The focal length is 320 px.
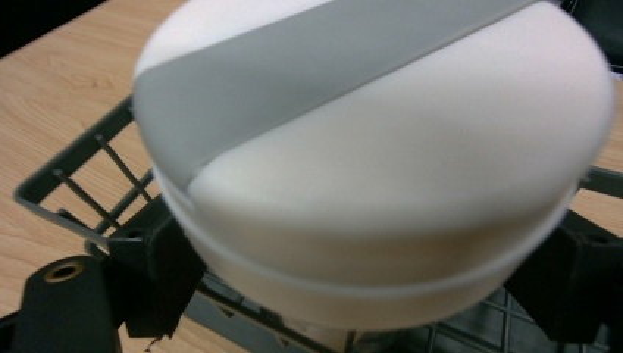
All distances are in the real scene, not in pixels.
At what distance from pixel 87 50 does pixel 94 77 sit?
0.06 meters

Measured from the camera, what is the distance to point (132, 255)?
0.205 feet

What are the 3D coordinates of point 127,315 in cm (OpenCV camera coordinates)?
(-3.8, 2.9, 6.6)

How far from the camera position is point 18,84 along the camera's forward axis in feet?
1.09

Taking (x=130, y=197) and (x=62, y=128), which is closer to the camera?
(x=130, y=197)

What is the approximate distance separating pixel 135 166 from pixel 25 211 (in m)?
0.08

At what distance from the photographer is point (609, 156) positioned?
0.24 m

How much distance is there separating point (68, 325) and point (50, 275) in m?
0.01

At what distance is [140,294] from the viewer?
65mm

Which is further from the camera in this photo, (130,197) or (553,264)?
(130,197)

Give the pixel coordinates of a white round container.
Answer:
[375,161]

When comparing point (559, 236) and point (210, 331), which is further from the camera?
point (210, 331)

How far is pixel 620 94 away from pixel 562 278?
12.77 inches

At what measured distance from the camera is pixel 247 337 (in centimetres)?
16.9

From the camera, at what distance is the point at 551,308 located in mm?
67

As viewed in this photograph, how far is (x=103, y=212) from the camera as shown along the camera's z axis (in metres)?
0.14

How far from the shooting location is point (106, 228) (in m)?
0.15

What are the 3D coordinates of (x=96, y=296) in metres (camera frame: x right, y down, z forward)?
(-0.036, 0.020, 0.054)
